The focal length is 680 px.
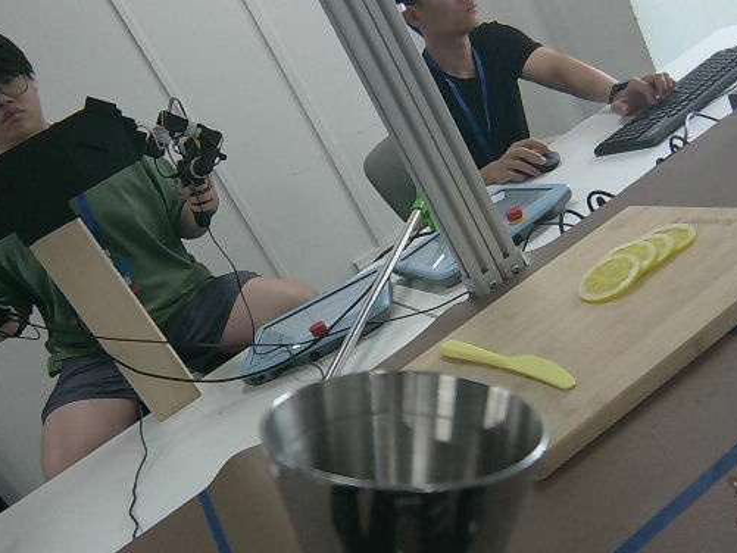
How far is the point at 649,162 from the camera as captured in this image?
1202 millimetres

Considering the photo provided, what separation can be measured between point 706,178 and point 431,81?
319mm

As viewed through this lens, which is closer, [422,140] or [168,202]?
[422,140]

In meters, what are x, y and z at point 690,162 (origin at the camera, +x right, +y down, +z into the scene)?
(0.377, -0.133, 0.819)

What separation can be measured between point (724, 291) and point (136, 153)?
0.98 m

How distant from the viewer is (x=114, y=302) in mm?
1212

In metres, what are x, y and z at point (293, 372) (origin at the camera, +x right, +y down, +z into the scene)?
(-0.126, 0.162, 1.142)

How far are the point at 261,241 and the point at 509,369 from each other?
7.079 feet

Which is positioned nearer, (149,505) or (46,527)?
(149,505)

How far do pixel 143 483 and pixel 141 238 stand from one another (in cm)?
71.5

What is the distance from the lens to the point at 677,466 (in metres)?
0.41

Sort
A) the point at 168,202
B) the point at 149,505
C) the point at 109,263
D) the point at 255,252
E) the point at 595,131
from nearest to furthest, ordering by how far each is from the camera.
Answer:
the point at 149,505, the point at 109,263, the point at 595,131, the point at 168,202, the point at 255,252

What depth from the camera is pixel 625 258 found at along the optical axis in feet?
2.04

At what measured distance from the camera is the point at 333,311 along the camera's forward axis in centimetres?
122.9

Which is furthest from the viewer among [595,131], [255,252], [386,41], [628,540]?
[255,252]

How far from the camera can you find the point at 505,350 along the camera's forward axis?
595 mm

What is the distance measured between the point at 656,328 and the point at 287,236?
2243 millimetres

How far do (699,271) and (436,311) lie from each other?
52.8cm

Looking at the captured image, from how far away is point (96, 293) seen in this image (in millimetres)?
1200

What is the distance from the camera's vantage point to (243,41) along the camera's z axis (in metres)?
2.55

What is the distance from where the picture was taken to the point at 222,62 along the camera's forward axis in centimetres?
252.8

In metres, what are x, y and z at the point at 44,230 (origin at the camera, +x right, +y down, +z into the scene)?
(-0.553, -0.079, 1.155)

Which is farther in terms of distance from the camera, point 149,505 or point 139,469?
point 139,469
